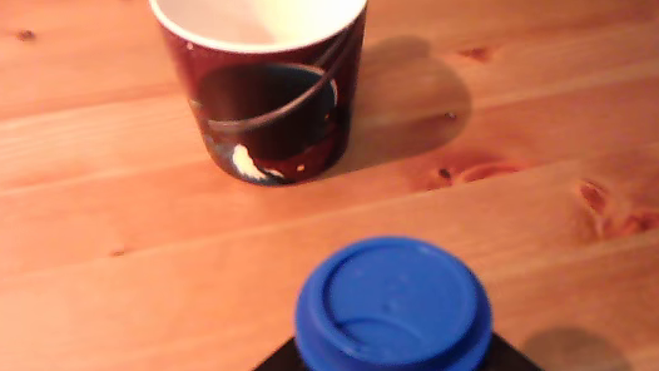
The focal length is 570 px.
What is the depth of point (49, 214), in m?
0.24
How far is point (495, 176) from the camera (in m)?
0.27
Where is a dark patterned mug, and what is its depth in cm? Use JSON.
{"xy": [259, 9], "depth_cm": 26.2}
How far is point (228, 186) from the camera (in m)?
0.26
